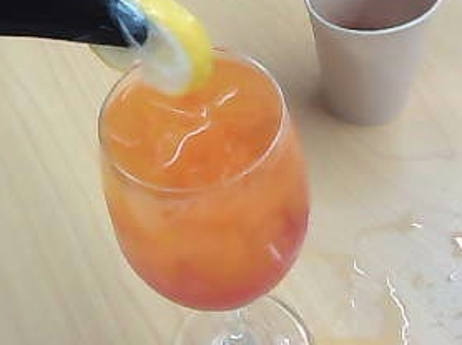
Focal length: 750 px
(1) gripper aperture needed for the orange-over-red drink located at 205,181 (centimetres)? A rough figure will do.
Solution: 7 cm.
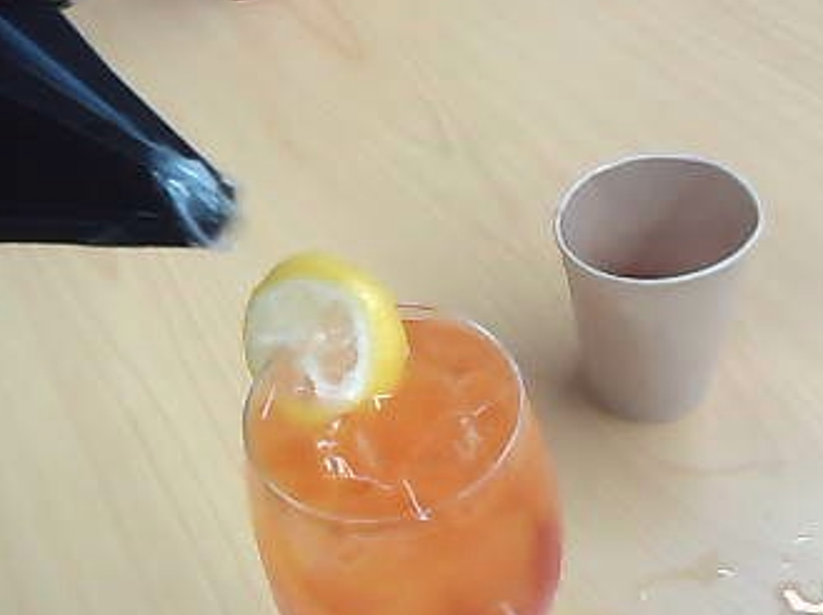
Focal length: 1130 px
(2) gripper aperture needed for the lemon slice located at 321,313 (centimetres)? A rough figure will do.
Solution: 3 cm.
